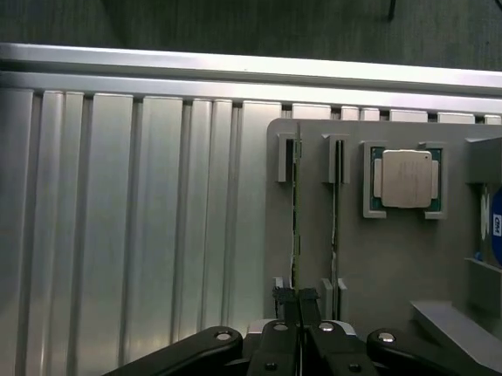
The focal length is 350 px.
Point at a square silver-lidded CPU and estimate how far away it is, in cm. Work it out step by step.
Pixel: (406, 173)
Edge pixels: (374, 179), (437, 179)
Apparent size = 437 - 374 = 63 px
Actual size ≈ 4.9 cm
Distance from the camera = focal length × actual size / apparent size = 350 × 4.9 / 63 = 27.2 cm
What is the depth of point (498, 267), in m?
0.244
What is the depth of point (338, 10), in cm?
113.9
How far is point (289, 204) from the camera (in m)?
0.269
